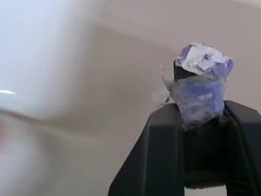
The surface at (184, 92) is at a depth of 8 centimeters.
Seen from the camera, the surface at (134, 167) lies at a depth of 7 centimeters.
From the lens, the surface at (178, 96) is about 8 centimeters away.
The straight-line distance between the surface at (134, 167) and the surface at (206, 145) is 2 centimeters.
